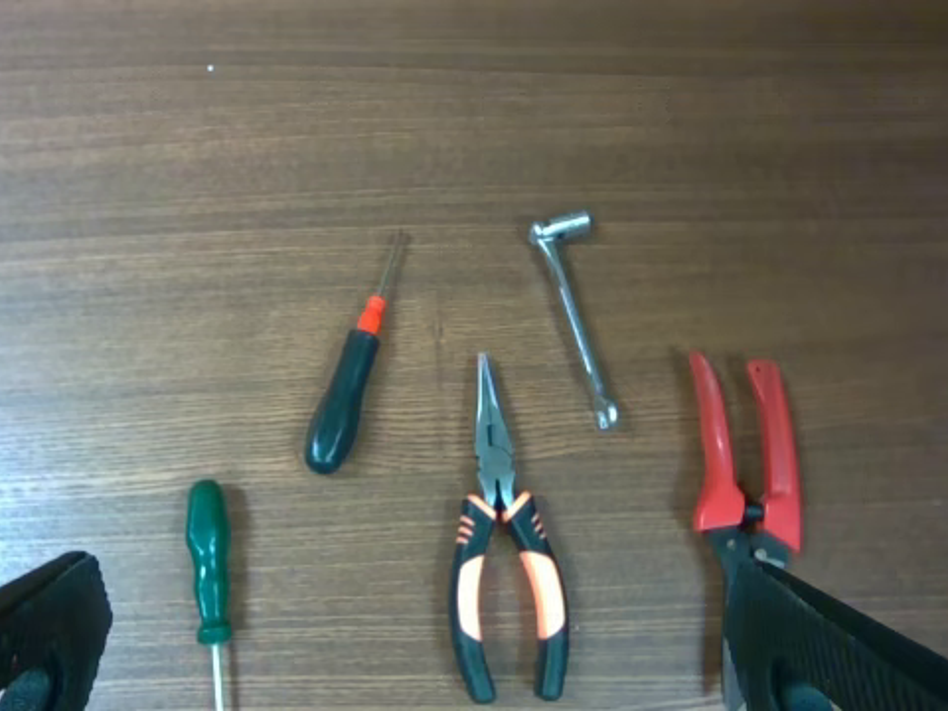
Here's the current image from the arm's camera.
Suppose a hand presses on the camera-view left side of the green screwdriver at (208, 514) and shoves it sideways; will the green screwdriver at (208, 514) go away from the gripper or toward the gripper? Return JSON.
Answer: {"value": "toward the gripper"}
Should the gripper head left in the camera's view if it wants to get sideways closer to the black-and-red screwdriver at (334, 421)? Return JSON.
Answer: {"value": "yes"}
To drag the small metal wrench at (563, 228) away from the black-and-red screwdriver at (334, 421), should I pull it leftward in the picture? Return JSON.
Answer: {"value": "no"}
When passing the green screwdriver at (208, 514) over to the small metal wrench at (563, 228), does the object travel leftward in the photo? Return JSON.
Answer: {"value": "no"}
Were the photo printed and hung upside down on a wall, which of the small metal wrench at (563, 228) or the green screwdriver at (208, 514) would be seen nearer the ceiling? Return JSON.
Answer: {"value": "the green screwdriver"}
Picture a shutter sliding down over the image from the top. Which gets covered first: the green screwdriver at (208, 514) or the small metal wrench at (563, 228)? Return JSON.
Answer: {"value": "the small metal wrench"}
